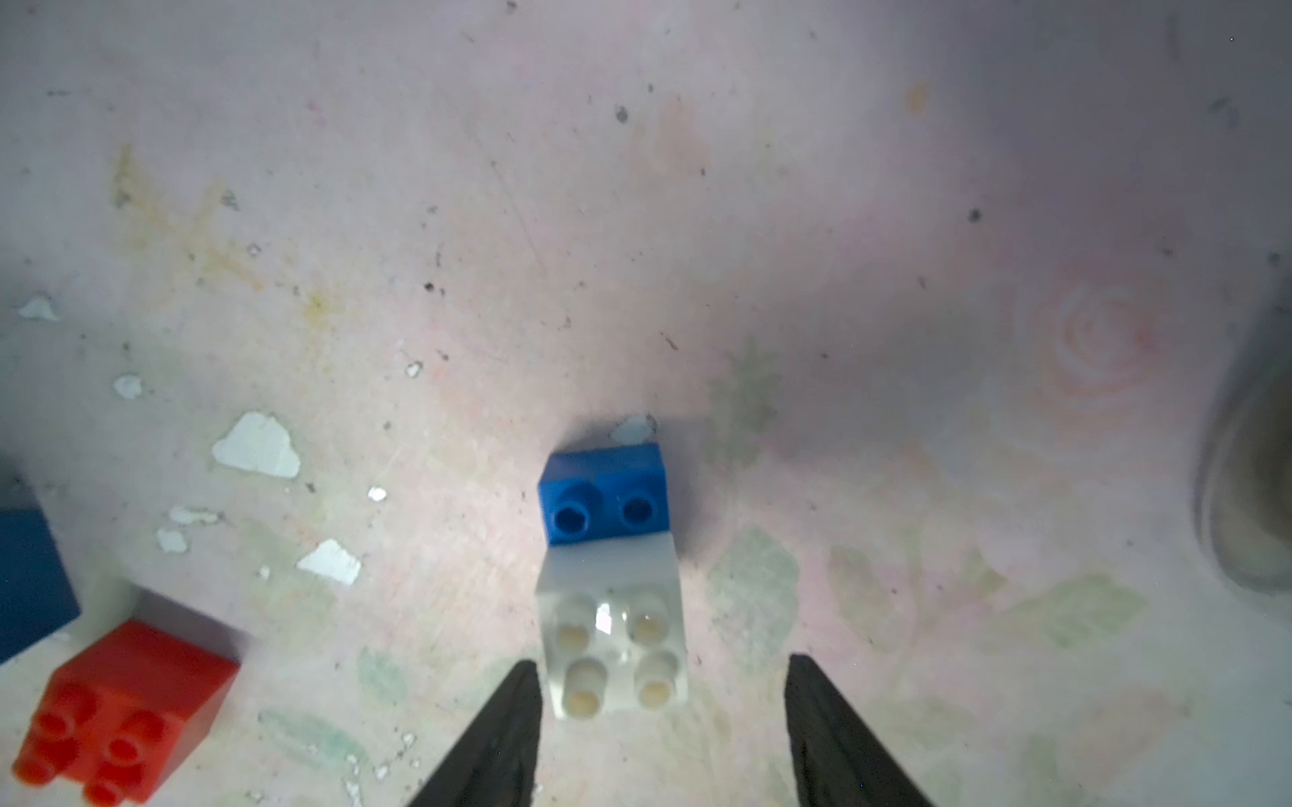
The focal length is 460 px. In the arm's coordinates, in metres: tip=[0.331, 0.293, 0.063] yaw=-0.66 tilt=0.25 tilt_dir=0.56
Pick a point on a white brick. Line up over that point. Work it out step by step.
White brick: pixel (614, 643)
Where the gripper would land: (650, 652)
Offset right in the picture ≈ -0.008 m
Offset up in the picture ≈ 0.000 m
Picture right, in the arm's axes = (cos(yaw), sin(yaw)) = (cos(-0.66), sin(-0.66)) = (0.790, -0.613)
Picture up, in the arm's axes = (-sin(yaw), cos(yaw)) = (0.613, 0.790)
Move = offset right · picture right + offset up · picture up = -0.008 · (0.790, -0.613) + 0.000 · (0.613, 0.790) = (-0.006, 0.005) m
Target = tip + move = (0.331, 0.293) + (-0.006, 0.005) = (0.325, 0.298) m
Distance to move = √((-0.006)² + 0.005²) = 0.008 m
Lined up before moving (within 0.02 m)? 0.008 < 0.02, so yes
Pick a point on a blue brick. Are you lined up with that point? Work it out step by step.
Blue brick: pixel (605, 500)
Where the gripper would land: (650, 652)
Offset right in the picture ≈ -0.010 m
Offset up in the picture ≈ 0.025 m
Picture right, in the arm's axes = (cos(yaw), sin(yaw)) = (cos(-0.66), sin(-0.66)) = (0.790, -0.613)
Picture up, in the arm's axes = (-sin(yaw), cos(yaw)) = (0.613, 0.790)
Move = offset right · picture right + offset up · picture up = -0.010 · (0.790, -0.613) + 0.025 · (0.613, 0.790) = (0.007, 0.026) m
Target = tip + move = (0.331, 0.293) + (0.007, 0.026) = (0.338, 0.319) m
Distance to move = √(0.007² + 0.026²) = 0.027 m
Lined up (within 0.02 m)? 0.027 ≥ 0.02, so no
